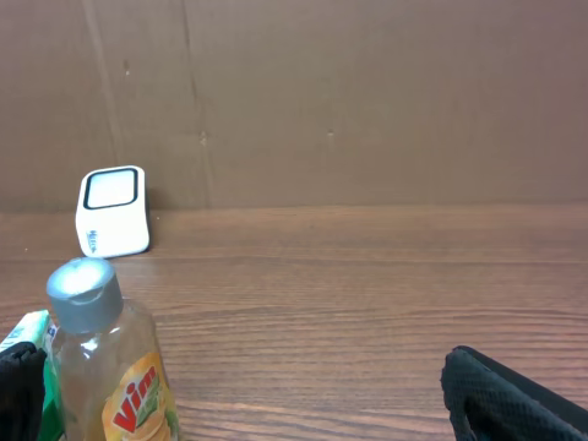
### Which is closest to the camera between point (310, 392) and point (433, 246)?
point (310, 392)

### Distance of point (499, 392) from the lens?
about 0.079 m

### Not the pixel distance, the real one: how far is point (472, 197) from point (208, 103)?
about 0.416 m

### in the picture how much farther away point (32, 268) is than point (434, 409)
about 0.191 m

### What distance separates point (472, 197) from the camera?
about 0.619 m

